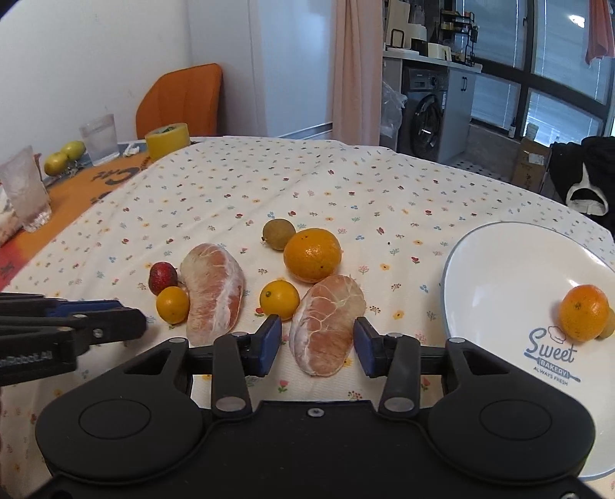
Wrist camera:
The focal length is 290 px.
Looking at this photo, is pixel (x=437, y=380) farther from the camera than pixel (x=489, y=230)? (yes/no) Answer: No
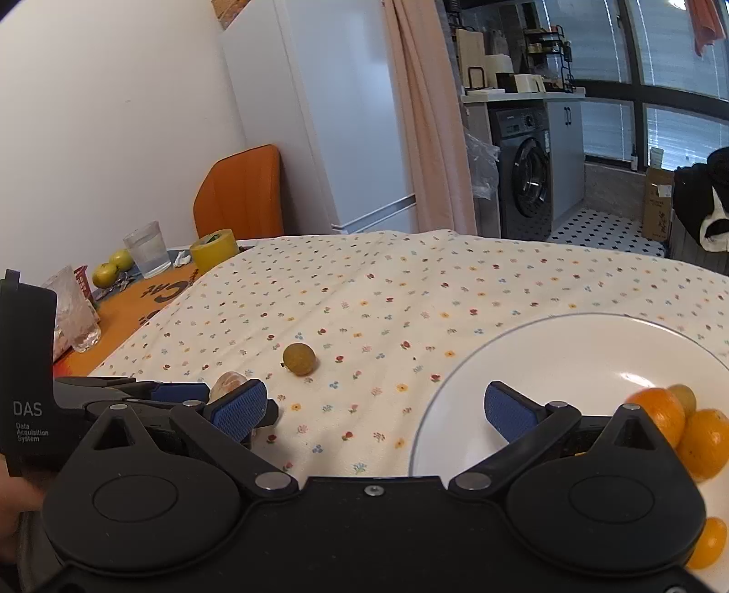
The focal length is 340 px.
Looking at this photo, is pixel (x=211, y=112) farther from the camera than pixel (x=495, y=23)? (yes/no) Answer: No
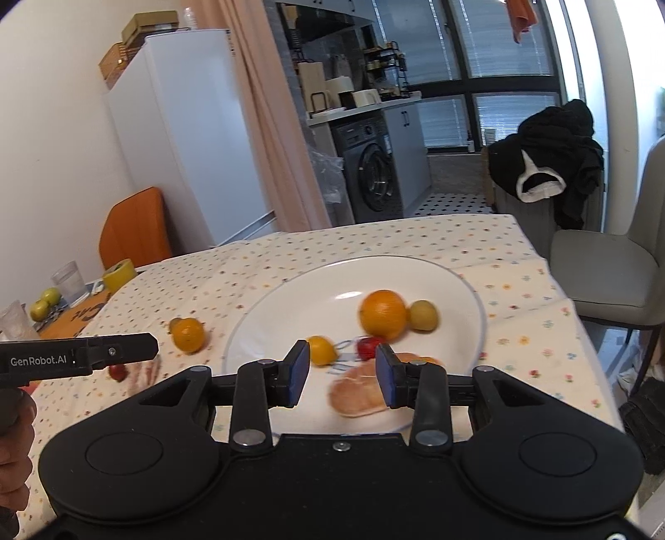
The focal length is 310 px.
Looking at this photo, is pixel (x=242, y=508) farther from the camera than pixel (x=289, y=286)? (yes/no) Answer: No
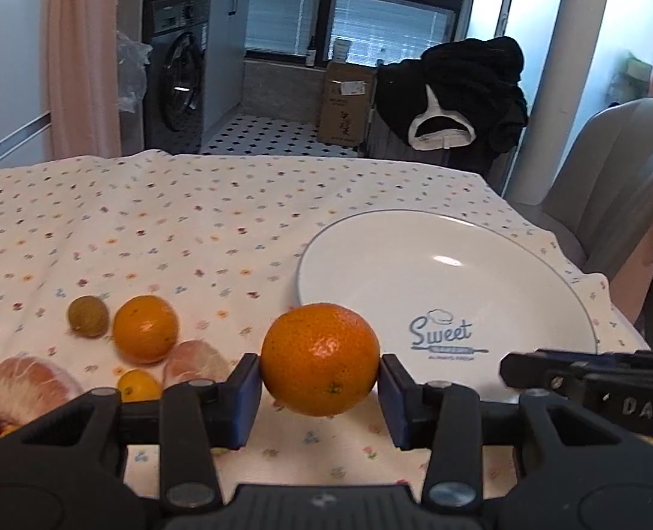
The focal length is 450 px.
Looking at this photo, is pixel (x=132, y=207) farther from the camera than pixel (x=218, y=71)? (yes/no) Answer: No
